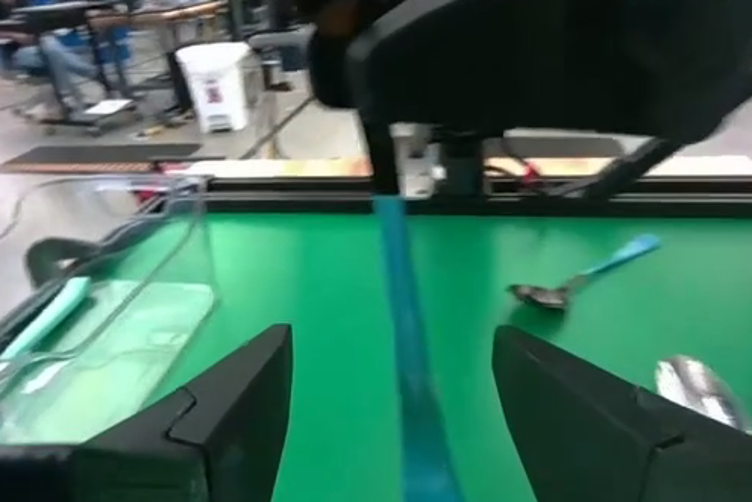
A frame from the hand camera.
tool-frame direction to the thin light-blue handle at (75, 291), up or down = down
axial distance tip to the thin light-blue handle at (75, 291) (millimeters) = 309
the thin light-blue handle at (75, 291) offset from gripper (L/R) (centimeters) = 26 left
